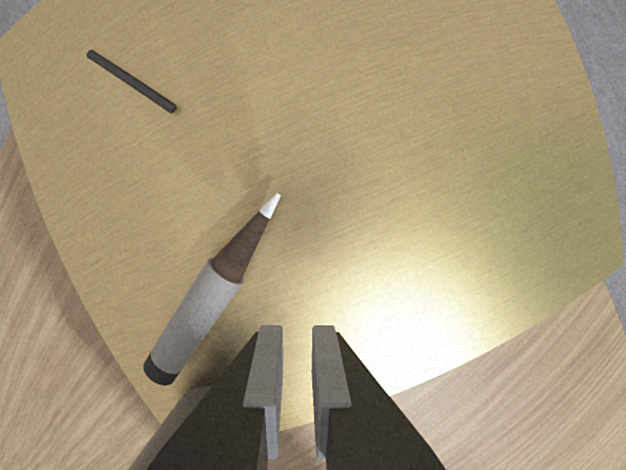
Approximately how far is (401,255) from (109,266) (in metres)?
0.142

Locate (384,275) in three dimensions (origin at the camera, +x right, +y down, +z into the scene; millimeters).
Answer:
(33, 18, 155)

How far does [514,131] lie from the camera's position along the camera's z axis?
14.3cm

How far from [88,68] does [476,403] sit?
282 millimetres

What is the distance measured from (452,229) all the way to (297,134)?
82 millimetres

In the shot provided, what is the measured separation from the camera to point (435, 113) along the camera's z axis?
0.462 feet

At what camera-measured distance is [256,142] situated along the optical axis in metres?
0.142

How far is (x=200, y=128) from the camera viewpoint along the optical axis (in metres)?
0.140

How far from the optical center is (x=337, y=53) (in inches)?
5.31

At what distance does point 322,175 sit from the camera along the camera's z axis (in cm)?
14.6

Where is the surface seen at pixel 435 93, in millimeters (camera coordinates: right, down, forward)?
(55, -63, 139)

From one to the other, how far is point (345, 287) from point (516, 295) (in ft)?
0.308

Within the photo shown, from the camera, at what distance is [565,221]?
0.153m

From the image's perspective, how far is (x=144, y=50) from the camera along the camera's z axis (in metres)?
0.131

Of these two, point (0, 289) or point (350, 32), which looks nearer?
point (350, 32)

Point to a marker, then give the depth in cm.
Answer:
[205, 301], 13.7 cm
